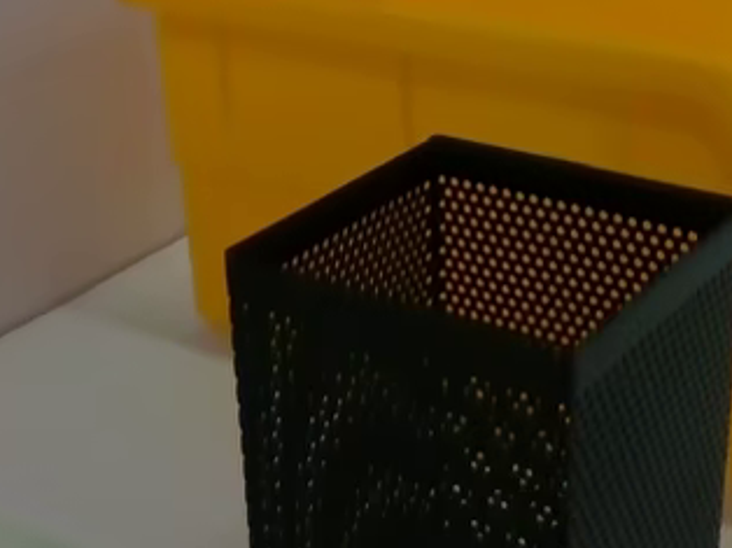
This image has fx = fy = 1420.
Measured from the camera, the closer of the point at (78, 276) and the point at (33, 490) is the point at (33, 490).
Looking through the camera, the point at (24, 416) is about 0.409 metres away.
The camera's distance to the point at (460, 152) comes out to 0.301 metres.
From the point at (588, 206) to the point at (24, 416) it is 0.196 metres.
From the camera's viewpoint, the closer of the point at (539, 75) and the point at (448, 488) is the point at (448, 488).
